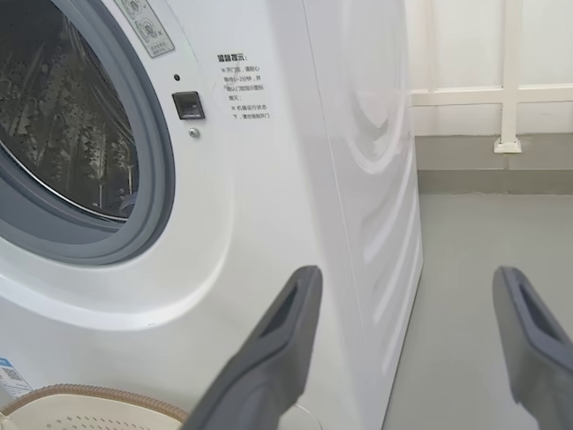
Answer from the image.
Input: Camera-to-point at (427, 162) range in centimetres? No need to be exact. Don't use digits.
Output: One hundred five centimetres
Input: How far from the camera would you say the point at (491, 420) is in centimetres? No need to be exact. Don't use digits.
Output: Fifty-one centimetres
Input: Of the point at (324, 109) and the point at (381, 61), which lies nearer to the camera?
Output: The point at (324, 109)
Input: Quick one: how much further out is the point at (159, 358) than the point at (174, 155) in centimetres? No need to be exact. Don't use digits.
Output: Fourteen centimetres
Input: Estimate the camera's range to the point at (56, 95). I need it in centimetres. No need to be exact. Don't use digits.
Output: Sixty-three centimetres
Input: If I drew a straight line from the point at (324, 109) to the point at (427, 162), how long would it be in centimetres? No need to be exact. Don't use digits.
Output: Seventy-seven centimetres
